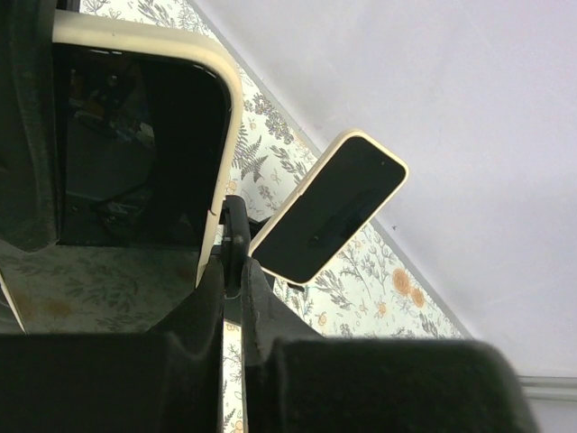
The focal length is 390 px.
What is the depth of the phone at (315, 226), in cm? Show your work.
True size ≈ 14.9 cm
Endpoints: (275, 275), (382, 146)
Size in the image = sqrt((382 - 275)^2 + (275 - 146)^2) = 168 px
Distance = focal length * true size / size in the image = 390 * 14.9 / 168 = 34.6 cm
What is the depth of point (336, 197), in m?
0.332
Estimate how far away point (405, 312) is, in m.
0.560
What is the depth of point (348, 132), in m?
0.306
